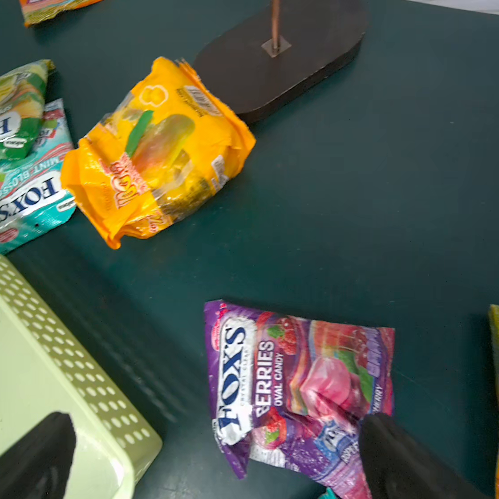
Operator: Between the purple candy bag seen at (298,375) and the orange bag seen at (161,152), which is nearer the lens?
Robot: The purple candy bag.
Operator: I'm wondering whether the orange bag seen at (161,152) is less wide than 80 mm.
Robot: No.
